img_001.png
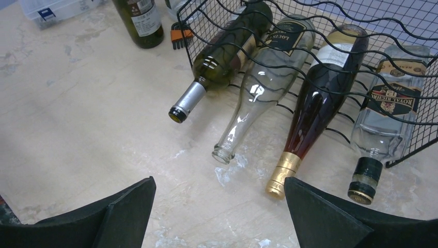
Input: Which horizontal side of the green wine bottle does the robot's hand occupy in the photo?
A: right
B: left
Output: A
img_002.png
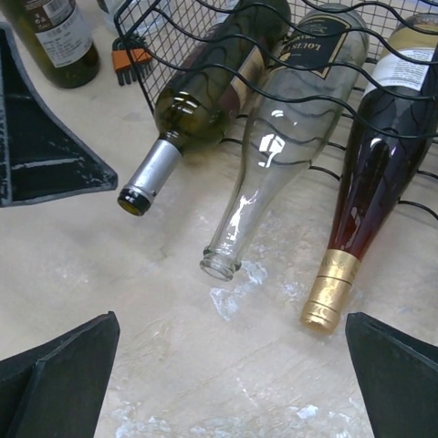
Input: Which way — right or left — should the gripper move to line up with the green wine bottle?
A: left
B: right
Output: A
